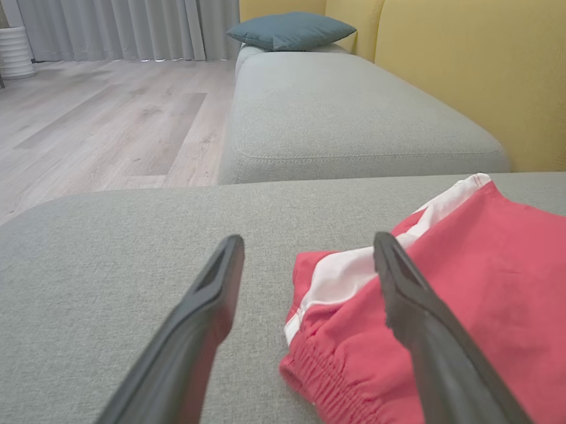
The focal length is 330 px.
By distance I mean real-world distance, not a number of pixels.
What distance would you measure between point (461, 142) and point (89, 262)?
614 mm

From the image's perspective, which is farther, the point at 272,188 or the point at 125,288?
the point at 272,188

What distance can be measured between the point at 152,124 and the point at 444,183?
64.28 inches

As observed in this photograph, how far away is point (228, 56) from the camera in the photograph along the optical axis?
345.5 centimetres

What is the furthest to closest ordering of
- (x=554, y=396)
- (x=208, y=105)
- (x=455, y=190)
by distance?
(x=208, y=105) → (x=455, y=190) → (x=554, y=396)

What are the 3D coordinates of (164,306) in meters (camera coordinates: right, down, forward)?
(-0.084, 0.067, 0.240)

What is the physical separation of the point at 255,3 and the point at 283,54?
1.469 meters

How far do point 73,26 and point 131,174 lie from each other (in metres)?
2.937

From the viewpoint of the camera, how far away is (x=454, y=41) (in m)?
0.843

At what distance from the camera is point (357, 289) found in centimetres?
17.6

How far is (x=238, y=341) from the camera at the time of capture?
0.694 feet

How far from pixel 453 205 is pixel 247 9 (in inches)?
106.00

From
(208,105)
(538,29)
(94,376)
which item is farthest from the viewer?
(208,105)

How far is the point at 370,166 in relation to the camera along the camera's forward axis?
57.3cm

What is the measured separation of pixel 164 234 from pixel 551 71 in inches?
27.18

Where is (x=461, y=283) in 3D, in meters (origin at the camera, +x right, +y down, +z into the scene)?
(0.113, 0.045, 0.199)

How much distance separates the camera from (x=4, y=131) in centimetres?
166.3

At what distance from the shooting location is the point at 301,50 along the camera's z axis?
151.9cm

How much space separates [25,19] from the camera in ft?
10.364

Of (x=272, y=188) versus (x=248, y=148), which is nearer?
(x=272, y=188)

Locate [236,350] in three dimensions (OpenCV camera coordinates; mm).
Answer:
(-29, 87, 207)

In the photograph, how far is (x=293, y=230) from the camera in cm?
31.1
